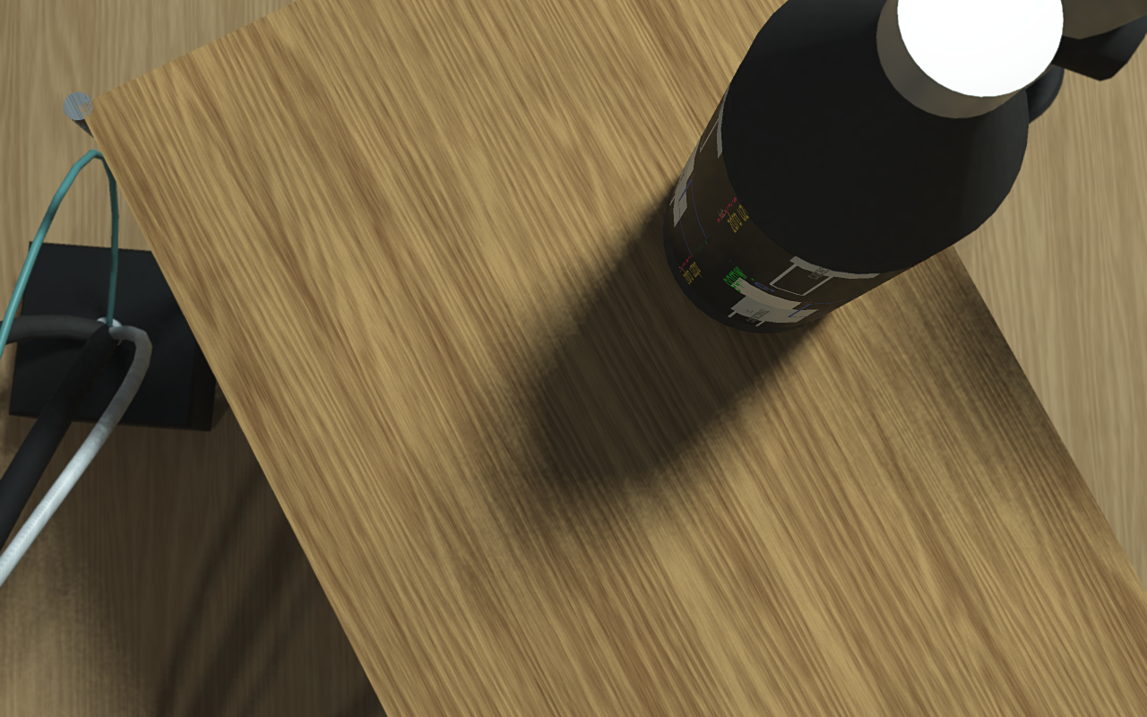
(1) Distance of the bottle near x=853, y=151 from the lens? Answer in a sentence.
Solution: It's 0.250 m away.
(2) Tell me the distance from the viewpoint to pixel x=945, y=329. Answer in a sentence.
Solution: Pixel x=945, y=329 sits about 0.406 m away.
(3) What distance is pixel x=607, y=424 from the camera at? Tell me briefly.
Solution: Maybe 0.397 m.
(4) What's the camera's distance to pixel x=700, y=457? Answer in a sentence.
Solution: I'd say 0.397 m.
